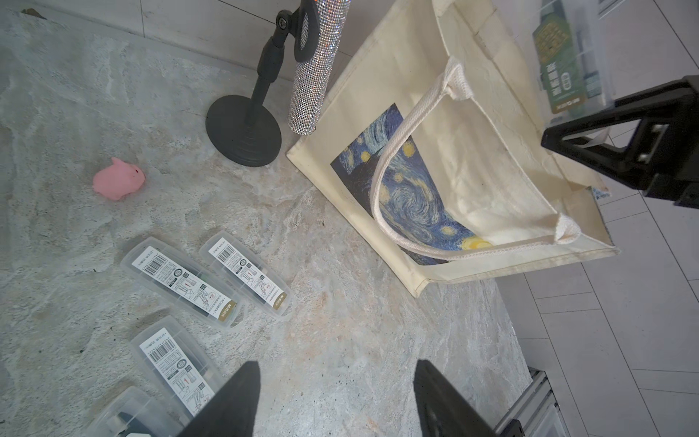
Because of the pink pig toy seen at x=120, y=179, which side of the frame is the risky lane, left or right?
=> left
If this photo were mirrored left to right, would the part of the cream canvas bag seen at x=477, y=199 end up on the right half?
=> no
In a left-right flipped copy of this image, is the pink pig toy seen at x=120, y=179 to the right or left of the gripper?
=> right
